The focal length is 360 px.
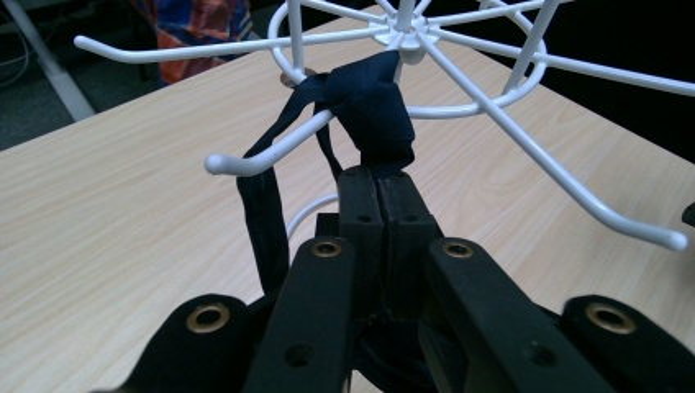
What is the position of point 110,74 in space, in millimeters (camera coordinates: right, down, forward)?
(-975, -504, 1452)

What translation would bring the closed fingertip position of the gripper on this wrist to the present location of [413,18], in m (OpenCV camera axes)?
(0.015, -0.069, 0.022)

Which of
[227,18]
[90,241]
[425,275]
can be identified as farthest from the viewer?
[227,18]

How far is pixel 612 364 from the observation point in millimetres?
53

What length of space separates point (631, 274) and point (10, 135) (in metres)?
1.728

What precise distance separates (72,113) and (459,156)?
145.9 cm

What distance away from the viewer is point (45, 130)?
1262mm

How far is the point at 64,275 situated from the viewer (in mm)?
272

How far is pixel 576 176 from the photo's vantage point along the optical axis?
0.380 m

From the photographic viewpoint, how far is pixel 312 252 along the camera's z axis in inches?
2.97

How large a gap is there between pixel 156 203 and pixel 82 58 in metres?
1.634

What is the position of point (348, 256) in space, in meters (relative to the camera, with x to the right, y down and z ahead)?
(0.000, 0.012, 0.075)

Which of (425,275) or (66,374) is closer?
(425,275)

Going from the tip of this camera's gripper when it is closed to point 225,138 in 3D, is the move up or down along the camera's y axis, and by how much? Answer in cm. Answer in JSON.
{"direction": "up", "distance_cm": 6.4}

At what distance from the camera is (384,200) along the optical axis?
9.7 cm

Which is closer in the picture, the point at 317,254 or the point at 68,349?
the point at 317,254

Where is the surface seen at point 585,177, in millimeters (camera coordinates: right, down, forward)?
(256, -21, 380)

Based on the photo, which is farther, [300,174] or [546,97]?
[546,97]

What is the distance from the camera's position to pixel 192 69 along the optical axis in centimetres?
91.4

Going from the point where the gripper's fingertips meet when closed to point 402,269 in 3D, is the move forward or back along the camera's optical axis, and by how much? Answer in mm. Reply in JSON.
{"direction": "back", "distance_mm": 25}

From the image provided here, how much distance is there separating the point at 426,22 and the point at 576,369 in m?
0.124

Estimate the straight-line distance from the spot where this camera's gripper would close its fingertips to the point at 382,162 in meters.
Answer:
0.014

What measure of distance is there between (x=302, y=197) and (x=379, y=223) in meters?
0.254

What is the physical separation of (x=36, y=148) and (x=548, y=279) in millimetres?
495

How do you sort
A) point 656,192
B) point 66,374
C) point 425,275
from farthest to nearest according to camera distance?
point 656,192 > point 66,374 > point 425,275

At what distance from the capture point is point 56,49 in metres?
1.517

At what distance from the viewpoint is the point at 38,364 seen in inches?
9.25
